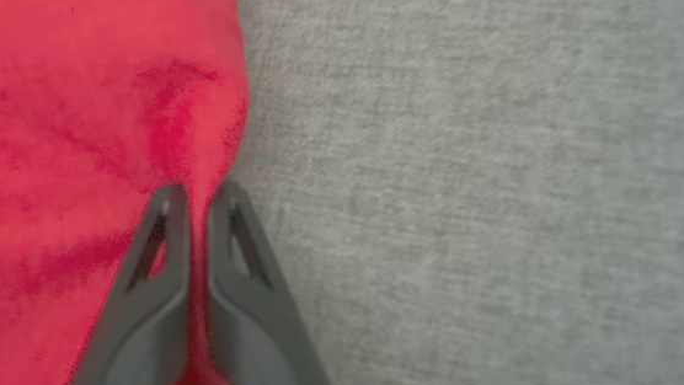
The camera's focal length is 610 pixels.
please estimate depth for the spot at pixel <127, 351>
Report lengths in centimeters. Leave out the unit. 6.8
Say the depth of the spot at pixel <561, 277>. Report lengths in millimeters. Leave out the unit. 113
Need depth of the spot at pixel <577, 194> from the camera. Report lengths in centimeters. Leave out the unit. 11.8
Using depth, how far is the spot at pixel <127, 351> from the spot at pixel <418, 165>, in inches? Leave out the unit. 2.7
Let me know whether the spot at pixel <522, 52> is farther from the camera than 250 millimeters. no
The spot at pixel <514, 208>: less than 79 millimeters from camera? no
